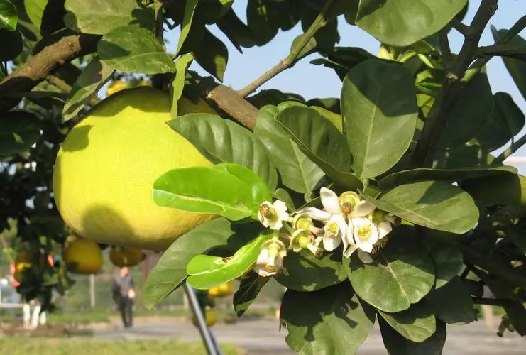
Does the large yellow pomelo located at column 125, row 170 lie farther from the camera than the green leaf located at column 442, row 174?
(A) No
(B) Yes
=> B
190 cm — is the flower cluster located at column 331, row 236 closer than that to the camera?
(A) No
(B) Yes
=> B
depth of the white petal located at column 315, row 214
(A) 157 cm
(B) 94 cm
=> B
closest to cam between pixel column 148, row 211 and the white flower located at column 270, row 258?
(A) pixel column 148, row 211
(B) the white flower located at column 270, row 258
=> B
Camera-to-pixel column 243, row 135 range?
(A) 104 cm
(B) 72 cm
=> A
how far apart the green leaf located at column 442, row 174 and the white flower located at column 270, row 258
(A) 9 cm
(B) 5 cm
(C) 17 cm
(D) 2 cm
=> C
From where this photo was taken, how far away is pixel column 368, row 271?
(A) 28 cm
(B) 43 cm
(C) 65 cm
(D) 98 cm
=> D
